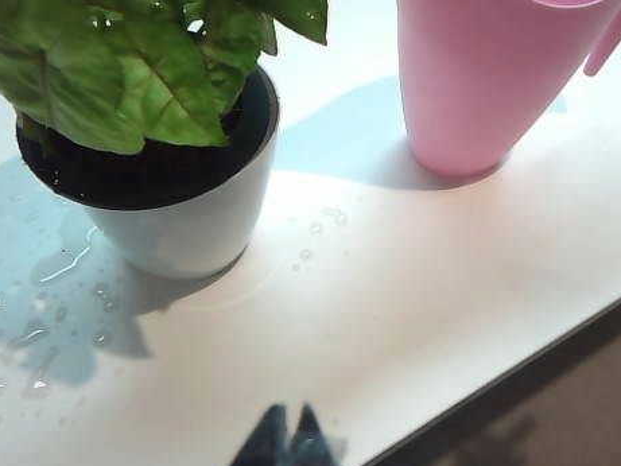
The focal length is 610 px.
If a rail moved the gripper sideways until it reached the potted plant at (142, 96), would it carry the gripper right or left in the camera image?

Left.

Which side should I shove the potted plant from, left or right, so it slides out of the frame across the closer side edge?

Right.

